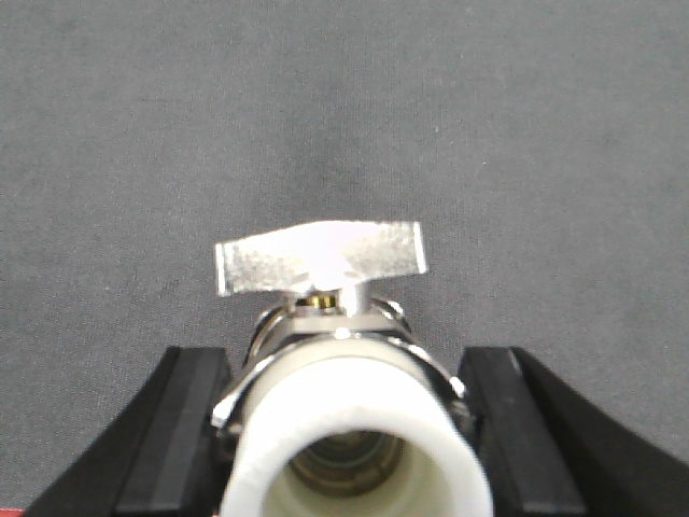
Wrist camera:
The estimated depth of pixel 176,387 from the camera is 9.4 centimetres.
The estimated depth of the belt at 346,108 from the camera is 44.9 centimetres.
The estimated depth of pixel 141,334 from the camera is 35.4 centimetres.
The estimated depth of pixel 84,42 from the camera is 47.6 centimetres.
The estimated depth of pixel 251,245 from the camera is 12.6 centimetres.
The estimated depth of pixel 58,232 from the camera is 38.6 centimetres.
